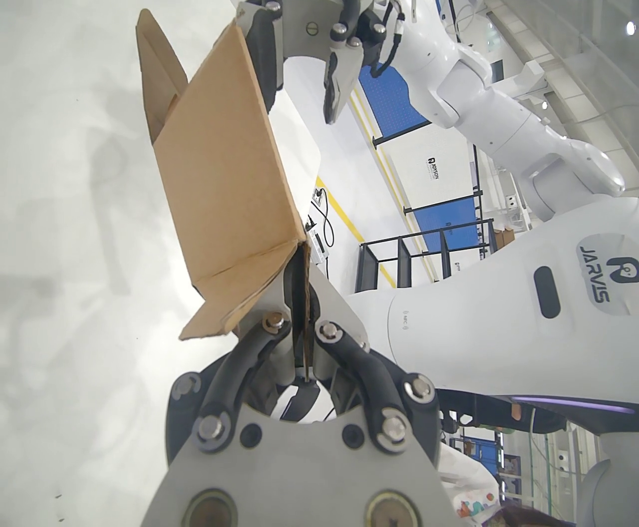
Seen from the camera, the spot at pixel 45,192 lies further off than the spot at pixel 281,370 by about 113 millimetres.
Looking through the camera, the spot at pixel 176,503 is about 45 millimetres away.
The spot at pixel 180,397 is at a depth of 68 millimetres.
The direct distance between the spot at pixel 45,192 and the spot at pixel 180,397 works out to 266 millimetres.
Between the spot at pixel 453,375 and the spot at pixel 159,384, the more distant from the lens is the spot at pixel 453,375.
